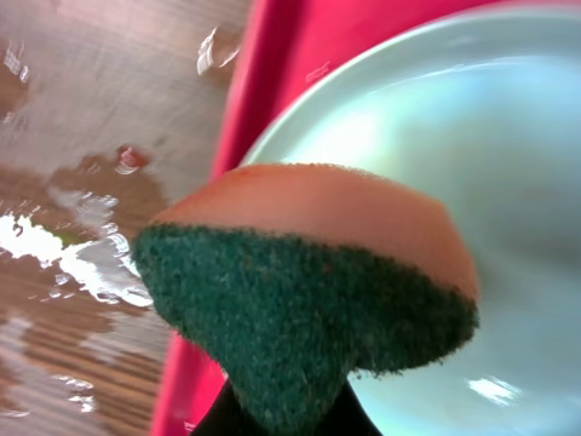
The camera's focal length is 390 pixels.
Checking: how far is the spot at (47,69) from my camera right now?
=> 0.139 metres from the camera.
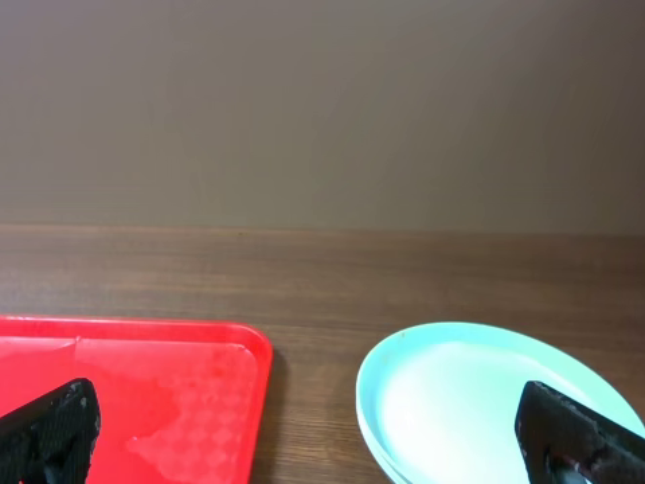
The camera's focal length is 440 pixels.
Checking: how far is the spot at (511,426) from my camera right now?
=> 0.313 metres from the camera.
